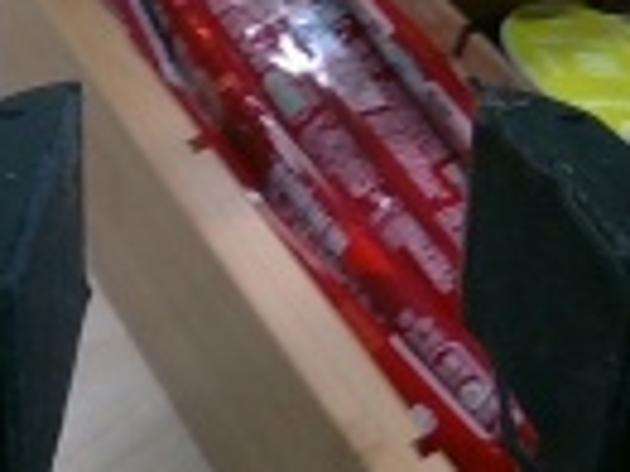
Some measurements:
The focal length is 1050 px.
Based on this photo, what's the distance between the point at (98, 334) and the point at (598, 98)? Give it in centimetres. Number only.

13

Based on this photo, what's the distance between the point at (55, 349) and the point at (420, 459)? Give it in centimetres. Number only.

10

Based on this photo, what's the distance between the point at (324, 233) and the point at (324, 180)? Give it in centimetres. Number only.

1

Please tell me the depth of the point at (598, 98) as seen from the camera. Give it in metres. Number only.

0.23

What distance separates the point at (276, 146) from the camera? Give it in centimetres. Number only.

21

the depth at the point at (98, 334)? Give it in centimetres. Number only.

26

